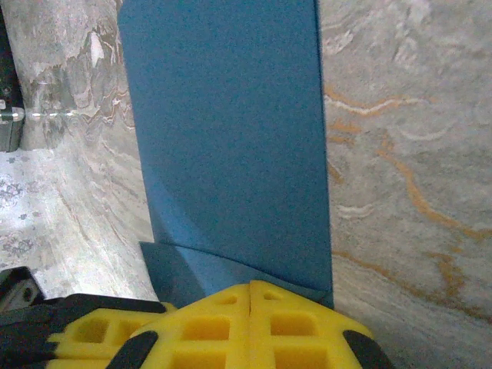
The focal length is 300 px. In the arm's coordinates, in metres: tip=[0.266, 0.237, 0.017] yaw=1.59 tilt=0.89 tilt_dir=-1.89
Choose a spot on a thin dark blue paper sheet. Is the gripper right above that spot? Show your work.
Thin dark blue paper sheet: pixel (224, 73)
Where the gripper would land: (258, 294)
Offset right in the image ≈ -0.011 m
Offset up in the image ≈ 0.068 m
Image right, in the arm's axes = (cos(yaw), sin(yaw)) = (cos(1.59), sin(1.59)) = (-0.019, 1.000)
Image up, in the arm's axes = (-sin(yaw), cos(yaw)) = (-1.000, -0.019)
Move = offset right × image right + offset up × image up = -0.011 × (-0.019, 1.000) + 0.068 × (-1.000, -0.019) = (-0.068, -0.012) m
New position = tip + move = (0.266, 0.237) + (-0.068, -0.012) = (0.198, 0.225) m
Distance to move = √((-0.068)² + (-0.012)²) = 0.069 m
Lined up (within 0.02 m)? 0.069 ≥ 0.02, so no
